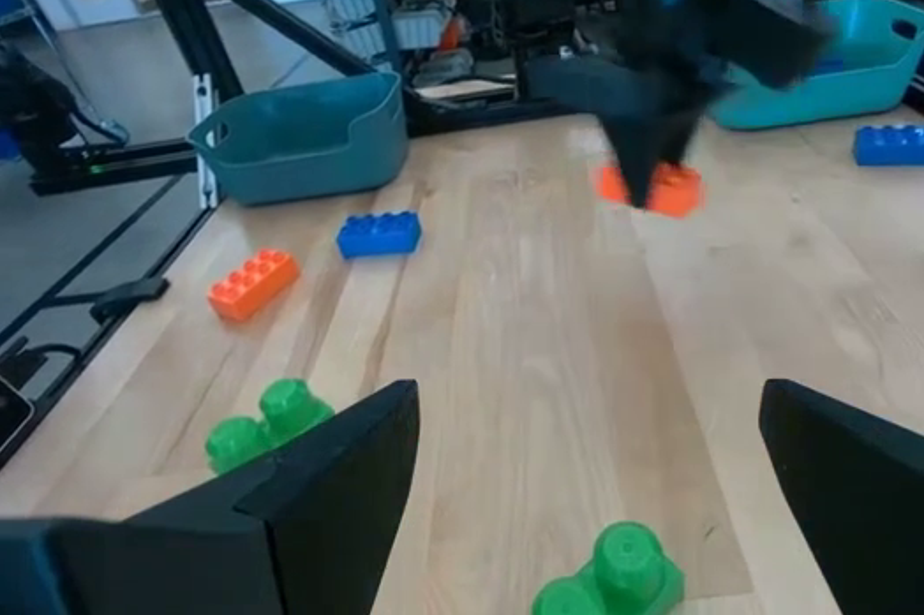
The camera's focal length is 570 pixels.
Question: State whether the green block at (628, 584) appears to the left or right of the gripper in the photo.
Answer: Right.

Question: i need to know: does the green block at (628, 584) go farther from the camera or closer to the camera when it's moved to the orange brick at (268, 274)?
Answer: Farther.

Question: In terms of the image's left and right, which way does the orange brick at (268, 274) go to reach the green block at (628, 584)?
Answer: Right.

Question: With the orange brick at (268, 274) as the fixed target, is the green block at (628, 584) moved down or up in the image?
Answer: Up.

